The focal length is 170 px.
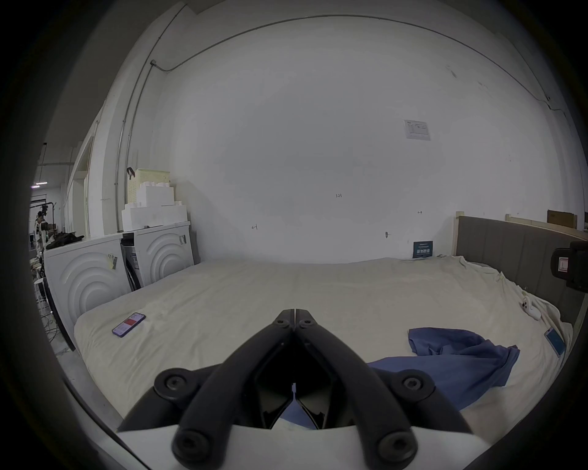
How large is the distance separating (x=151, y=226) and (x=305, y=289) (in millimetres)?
1120

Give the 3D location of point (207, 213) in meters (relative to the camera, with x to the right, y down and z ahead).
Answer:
(-0.762, -0.193, 1.383)

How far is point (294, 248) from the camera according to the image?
1.256 m

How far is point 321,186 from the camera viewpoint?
1.151 m

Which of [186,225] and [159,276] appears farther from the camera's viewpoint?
[186,225]

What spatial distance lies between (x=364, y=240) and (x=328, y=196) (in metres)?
0.395

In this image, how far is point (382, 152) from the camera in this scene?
1.019 metres

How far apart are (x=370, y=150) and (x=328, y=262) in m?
0.857

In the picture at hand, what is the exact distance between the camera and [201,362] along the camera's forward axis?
0.330 m

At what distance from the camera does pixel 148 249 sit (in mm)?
889

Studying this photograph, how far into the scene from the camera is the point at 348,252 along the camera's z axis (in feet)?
3.859

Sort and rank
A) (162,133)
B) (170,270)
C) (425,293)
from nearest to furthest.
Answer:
1. (425,293)
2. (170,270)
3. (162,133)

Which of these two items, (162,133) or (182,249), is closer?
(182,249)

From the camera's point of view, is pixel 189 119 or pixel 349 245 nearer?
pixel 349 245

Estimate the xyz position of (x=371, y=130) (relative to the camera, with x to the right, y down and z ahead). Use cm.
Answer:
(54.5, -74.5, 100.6)

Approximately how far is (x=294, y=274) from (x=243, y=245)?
574mm

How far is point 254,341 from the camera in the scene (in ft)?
0.235

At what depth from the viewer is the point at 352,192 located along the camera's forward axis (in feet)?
3.651

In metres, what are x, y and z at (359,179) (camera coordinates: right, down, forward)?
(0.444, -0.384, 1.088)

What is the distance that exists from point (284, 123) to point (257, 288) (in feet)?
3.763

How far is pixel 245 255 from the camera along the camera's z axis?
1.353 m

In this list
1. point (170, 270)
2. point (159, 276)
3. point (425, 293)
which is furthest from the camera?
point (170, 270)

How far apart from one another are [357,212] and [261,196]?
2.270ft
